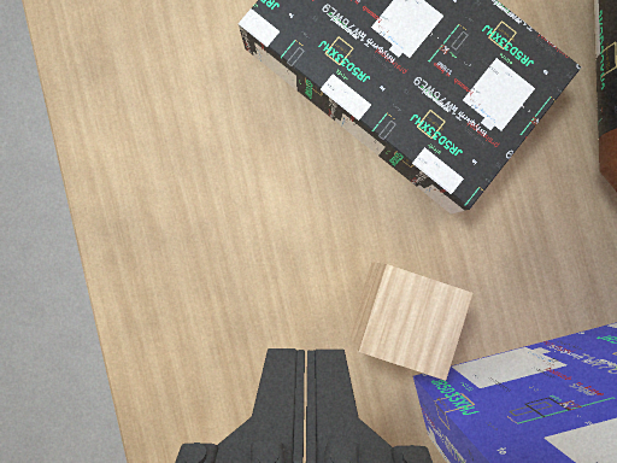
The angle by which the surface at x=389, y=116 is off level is 0 degrees.
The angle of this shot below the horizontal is 87 degrees.
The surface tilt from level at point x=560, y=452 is 90 degrees.
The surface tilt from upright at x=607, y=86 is 7 degrees.
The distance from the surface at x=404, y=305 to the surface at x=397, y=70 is 11.6 centimetres.
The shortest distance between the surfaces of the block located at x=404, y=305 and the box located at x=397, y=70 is 3.9 centimetres.
